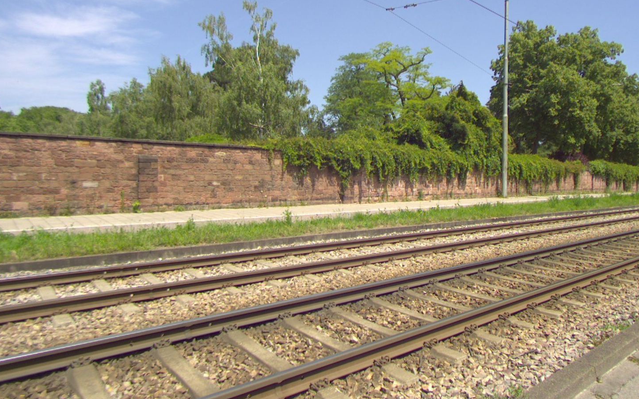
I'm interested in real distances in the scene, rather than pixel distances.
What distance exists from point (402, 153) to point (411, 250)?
12.1 meters

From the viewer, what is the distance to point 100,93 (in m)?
81.0

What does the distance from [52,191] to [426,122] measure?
19.8 metres

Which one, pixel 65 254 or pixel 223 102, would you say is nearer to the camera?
pixel 65 254

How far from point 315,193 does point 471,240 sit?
8416mm

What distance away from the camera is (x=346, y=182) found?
58.6ft

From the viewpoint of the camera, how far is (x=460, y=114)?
77.2 ft

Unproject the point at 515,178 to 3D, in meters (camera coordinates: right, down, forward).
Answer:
(12.77, -1.30, 27.83)

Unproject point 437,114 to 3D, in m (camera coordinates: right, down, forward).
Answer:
(6.70, -4.62, 24.25)

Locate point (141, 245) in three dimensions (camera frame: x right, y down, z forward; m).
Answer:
(-3.09, 0.77, 7.88)

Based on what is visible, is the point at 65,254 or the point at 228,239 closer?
the point at 65,254

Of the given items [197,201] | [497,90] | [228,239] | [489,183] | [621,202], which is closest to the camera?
[228,239]

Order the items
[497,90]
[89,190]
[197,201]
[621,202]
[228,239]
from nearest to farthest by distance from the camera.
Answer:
[228,239] < [89,190] < [197,201] < [621,202] < [497,90]

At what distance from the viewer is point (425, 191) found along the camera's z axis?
2142cm

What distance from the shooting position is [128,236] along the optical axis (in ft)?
27.2

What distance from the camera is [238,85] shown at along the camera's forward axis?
30.8 m

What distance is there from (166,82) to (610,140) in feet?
149

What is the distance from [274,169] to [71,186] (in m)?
6.39

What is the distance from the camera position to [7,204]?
37.7ft

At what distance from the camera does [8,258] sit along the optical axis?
6.81 m

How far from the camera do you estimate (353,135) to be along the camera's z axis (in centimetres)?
1961

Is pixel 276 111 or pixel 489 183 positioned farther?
pixel 276 111

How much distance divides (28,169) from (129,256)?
620cm
